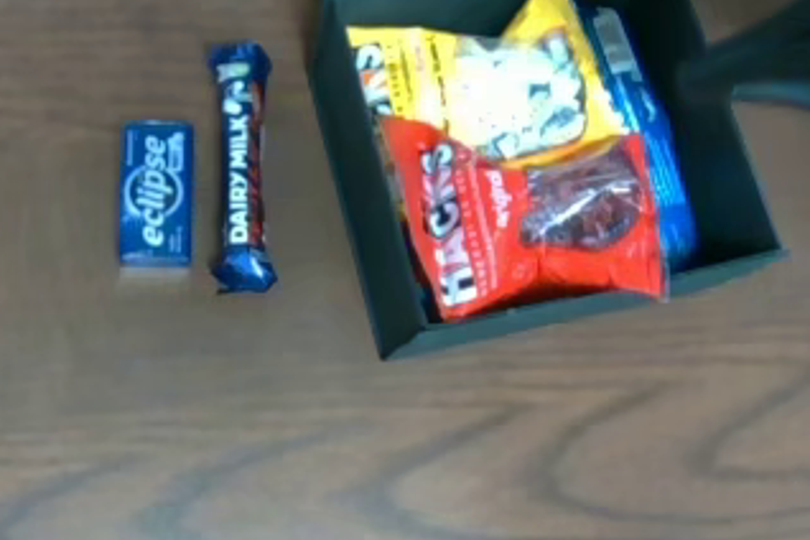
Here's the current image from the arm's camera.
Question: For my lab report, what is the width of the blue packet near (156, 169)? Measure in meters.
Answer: 0.038

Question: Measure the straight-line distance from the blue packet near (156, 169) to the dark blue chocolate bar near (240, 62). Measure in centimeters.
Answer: 7.9

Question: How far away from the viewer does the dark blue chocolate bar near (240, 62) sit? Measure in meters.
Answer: 0.465

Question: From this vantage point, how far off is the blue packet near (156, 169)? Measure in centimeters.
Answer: 44.9

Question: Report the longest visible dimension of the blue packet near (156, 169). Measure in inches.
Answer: 3.2

